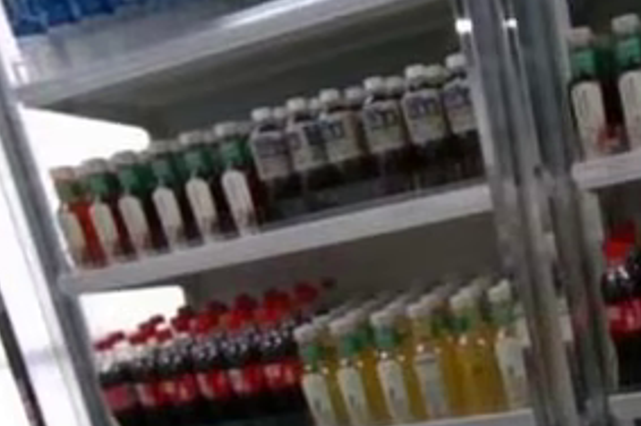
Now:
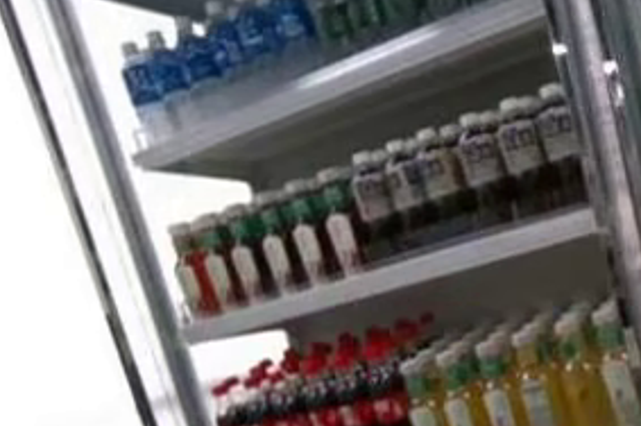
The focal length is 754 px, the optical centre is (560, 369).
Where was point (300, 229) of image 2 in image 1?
[193, 183]
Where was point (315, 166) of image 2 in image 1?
[214, 118]
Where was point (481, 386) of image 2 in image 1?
[375, 356]
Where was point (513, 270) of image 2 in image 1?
[418, 240]
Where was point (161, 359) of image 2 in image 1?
[49, 307]
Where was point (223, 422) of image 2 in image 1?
[105, 378]
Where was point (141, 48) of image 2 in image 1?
out of view
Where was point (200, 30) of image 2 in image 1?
out of view
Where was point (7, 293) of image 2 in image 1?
out of view
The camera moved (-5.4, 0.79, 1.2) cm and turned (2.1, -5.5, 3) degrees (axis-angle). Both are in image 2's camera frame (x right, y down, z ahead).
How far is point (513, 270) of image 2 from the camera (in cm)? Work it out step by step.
Same point in image 1: (418, 240)
Lens distortion: small
With the camera's turn undone = (418, 240) rotated by (-2.1, 5.5, -3) degrees = (487, 275)
Shift in x = 487 - 513 = -26 px
Pixels from centre = 487 - 560 = -73 px
Depth = (focal length * move right - pixels from centre * move ahead) / shift = (754 * (-5.4) - (-73) * 1.2) / (-26) = (-4071.6 - (-87.6)) / (-26) = -3984 / (-26) = 153.2 cm
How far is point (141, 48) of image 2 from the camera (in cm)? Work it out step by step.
Same point in image 1: out of view, so can't triangulate
Depth by eye ≈ 142.1 cm
